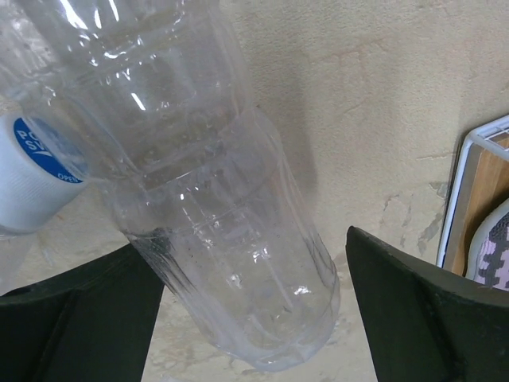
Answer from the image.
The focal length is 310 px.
how far forward along the gripper's axis is the bottle at (138,83) relative to the finger tips 26 millimetres
Left or right: which way must the jaws travel to line up with the bottle at (138,83)? left
